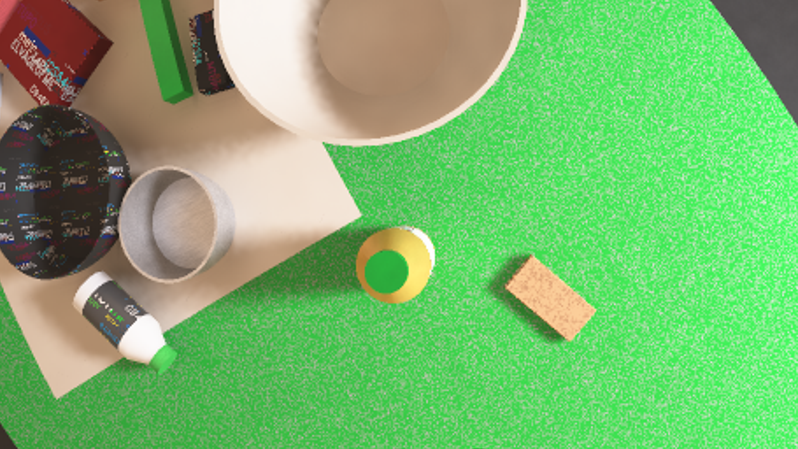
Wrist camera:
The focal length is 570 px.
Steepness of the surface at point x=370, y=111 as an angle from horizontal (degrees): 60°
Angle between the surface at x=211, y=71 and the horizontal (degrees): 0°
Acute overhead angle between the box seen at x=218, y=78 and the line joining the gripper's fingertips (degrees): 79°
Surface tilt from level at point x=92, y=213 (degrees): 0°
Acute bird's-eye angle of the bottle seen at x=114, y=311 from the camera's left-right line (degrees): 38°
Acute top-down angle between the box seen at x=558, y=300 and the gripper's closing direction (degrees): 40°
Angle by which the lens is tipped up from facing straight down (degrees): 6°
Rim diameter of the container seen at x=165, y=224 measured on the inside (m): 0.10 m
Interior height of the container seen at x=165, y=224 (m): 0.05 m
